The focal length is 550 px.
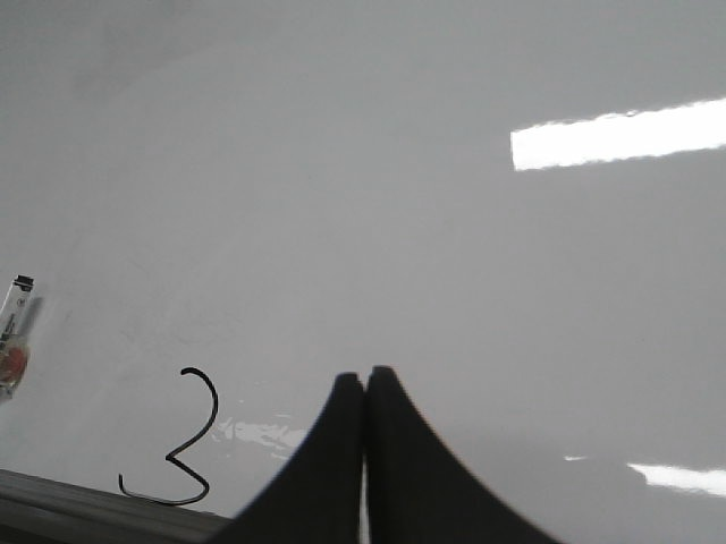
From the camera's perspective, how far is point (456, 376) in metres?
0.339

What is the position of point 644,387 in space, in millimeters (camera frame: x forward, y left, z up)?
(301, -149, -68)

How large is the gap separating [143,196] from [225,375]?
19.0cm

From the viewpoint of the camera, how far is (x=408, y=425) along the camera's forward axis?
3.53 inches

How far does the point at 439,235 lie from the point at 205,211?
0.660 feet

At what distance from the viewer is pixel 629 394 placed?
0.302 meters

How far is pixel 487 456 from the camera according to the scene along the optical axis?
319mm

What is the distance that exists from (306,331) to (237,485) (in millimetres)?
110

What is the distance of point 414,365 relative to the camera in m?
0.351

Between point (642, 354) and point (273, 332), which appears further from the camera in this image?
point (273, 332)

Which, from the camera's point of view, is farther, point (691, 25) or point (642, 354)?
point (691, 25)

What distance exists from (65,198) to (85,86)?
0.416 ft

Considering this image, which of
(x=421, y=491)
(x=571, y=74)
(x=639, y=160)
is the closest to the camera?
(x=421, y=491)

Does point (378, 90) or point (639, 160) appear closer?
point (639, 160)

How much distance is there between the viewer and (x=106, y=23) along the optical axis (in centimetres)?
59.2

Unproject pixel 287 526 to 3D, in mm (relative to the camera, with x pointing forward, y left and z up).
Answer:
(64, 9, -31)

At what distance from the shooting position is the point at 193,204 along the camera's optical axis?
0.464 meters

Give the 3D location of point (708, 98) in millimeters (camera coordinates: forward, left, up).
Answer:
(336, -204, 97)

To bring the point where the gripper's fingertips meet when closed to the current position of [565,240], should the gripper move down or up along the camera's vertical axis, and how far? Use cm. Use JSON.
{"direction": "up", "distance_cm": 4.4}

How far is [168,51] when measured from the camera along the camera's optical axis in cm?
53.9

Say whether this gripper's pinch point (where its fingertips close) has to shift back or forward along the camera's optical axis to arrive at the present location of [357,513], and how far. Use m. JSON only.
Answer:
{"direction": "back", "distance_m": 0.051}

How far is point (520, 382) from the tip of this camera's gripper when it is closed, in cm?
22.9

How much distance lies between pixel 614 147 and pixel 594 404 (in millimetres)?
157

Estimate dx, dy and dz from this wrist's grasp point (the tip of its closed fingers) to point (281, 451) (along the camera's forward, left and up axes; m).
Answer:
(0.249, 0.057, -0.094)

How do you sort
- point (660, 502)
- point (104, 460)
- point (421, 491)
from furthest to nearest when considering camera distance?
point (104, 460) > point (660, 502) > point (421, 491)

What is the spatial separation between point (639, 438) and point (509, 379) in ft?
0.235

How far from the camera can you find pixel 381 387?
0.105 m
